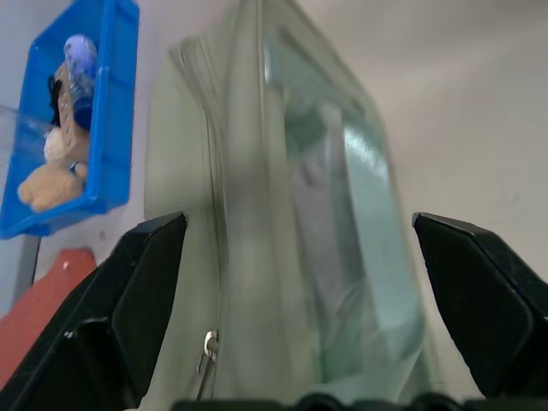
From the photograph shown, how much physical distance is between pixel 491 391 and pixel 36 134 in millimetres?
580

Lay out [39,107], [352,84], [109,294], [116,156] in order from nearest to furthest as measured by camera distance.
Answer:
[109,294] → [352,84] → [116,156] → [39,107]

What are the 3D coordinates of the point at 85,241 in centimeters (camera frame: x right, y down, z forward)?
(-26.1, 4.8, 46.5)

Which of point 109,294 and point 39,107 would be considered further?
point 39,107

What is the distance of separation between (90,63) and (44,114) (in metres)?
0.154

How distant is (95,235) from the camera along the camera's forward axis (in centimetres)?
45.4

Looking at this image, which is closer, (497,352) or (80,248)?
(497,352)

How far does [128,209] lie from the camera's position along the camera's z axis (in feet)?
1.398

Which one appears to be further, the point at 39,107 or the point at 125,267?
the point at 39,107

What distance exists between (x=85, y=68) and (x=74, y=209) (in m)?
0.217

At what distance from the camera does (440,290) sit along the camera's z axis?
3.49 inches

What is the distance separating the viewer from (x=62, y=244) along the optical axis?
0.494 metres

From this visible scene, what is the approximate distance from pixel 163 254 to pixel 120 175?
37.7 cm

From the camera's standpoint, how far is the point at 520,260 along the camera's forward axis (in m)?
0.069

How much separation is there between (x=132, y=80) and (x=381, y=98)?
0.367 m

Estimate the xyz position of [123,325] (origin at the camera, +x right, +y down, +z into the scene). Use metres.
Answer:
(-0.028, 0.022, 0.062)

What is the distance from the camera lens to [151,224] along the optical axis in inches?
3.42

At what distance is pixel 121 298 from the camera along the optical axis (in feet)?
0.202

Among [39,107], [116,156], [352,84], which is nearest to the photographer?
[352,84]

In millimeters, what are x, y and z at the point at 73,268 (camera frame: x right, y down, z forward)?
(-246, 76, 409)

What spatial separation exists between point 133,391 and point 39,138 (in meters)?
0.533

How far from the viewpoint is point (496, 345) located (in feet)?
0.220

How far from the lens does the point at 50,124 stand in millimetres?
502
